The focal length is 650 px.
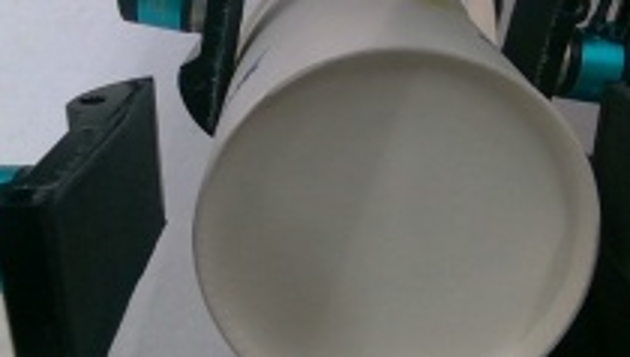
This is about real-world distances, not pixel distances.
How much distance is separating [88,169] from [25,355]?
0.074ft

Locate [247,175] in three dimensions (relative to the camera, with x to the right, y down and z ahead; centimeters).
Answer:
(-0.7, 0.0, 7.2)

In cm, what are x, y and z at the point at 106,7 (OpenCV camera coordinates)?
(-8.2, -6.7, 25.0)

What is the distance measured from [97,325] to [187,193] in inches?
5.10

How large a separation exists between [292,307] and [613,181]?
0.170 feet

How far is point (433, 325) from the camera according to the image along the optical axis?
8.0 centimetres

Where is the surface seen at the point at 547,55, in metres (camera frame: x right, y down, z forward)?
(0.047, -0.025, 0.129)

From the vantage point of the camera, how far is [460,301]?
0.259ft

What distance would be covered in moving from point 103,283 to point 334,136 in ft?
0.126

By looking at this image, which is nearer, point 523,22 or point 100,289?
point 100,289

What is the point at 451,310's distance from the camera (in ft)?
0.260

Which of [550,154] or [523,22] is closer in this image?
[550,154]

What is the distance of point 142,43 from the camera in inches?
9.58

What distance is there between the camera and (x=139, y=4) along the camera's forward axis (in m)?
0.125

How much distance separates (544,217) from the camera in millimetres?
75

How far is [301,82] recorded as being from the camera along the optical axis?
0.068 meters

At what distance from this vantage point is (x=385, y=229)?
76 millimetres

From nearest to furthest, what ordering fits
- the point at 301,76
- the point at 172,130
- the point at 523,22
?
the point at 301,76, the point at 523,22, the point at 172,130

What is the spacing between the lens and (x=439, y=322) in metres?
0.080

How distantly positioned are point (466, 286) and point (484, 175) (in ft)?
0.046

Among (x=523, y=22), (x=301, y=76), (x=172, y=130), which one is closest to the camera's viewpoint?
(x=301, y=76)

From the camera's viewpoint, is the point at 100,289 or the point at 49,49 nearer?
the point at 100,289

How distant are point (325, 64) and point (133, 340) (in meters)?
0.145
